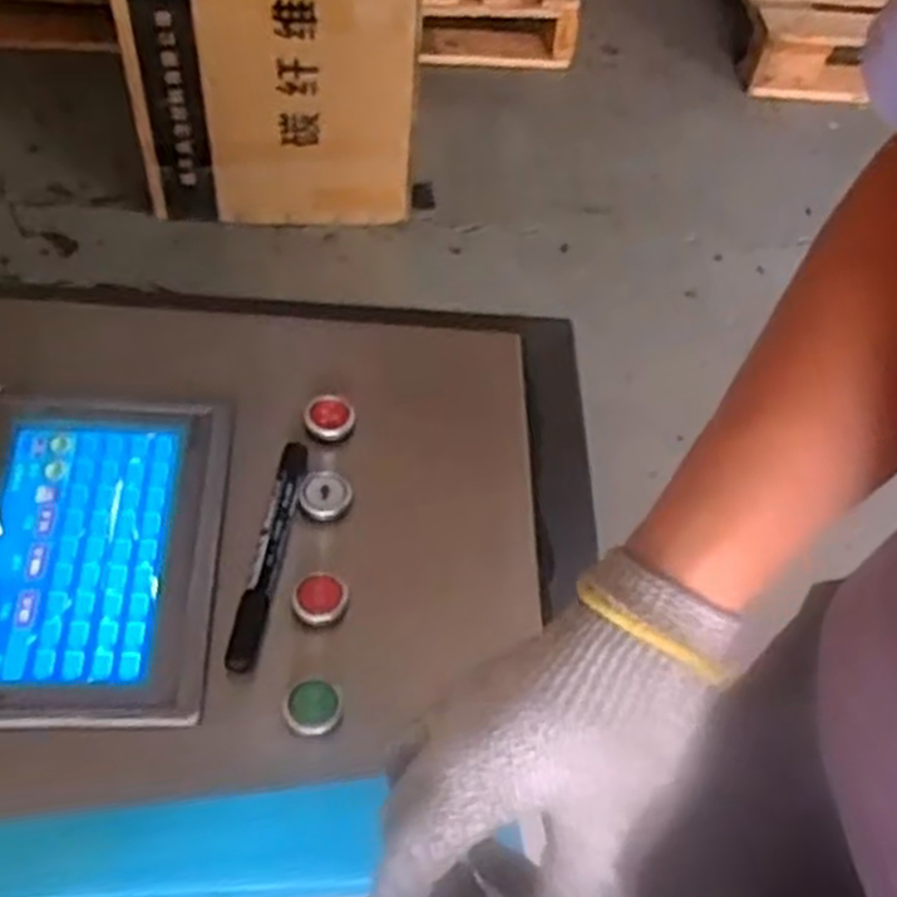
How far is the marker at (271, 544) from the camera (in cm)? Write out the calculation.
Opposite edges: (298, 440), (235, 677)
Real size across the line of sight ≈ 13.3 cm
Size in pixels = sqrt((298 - 235)^2 + (677 - 440)^2) = 245 px
Focal length ≈ 1000 px
Distance = focal length * real size / size in pixels = 1000 * 13.3 / 245 = 54.3 cm
